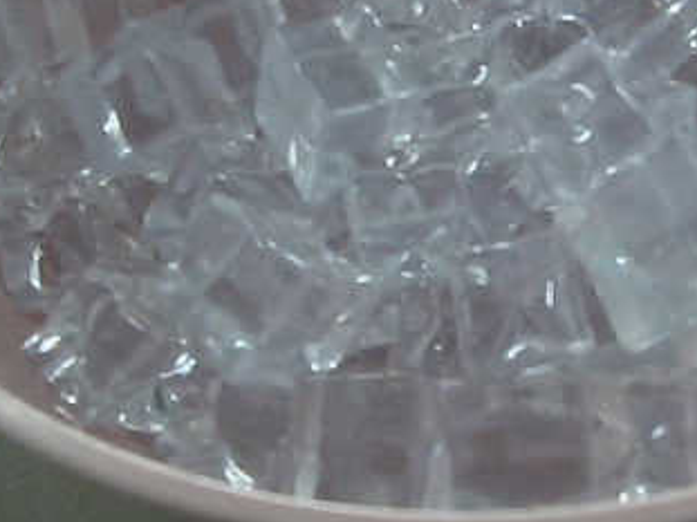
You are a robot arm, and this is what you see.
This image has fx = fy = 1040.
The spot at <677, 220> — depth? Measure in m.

The z-distance from the camera to the spot at <677, 220> is 0.15 m.

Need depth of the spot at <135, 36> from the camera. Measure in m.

Measured from the camera, the spot at <135, 36> is 0.19 m away.

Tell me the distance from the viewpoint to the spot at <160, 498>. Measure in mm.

The spot at <160, 498> has a depth from the camera of 109 mm.

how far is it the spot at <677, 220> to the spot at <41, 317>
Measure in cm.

As the crow flies, the spot at <677, 220> to the spot at <41, 317> is 10 cm.

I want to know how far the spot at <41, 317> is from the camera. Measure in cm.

In this image, the depth of the spot at <41, 317> is roughly 17 cm.

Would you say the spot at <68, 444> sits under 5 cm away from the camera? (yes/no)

No

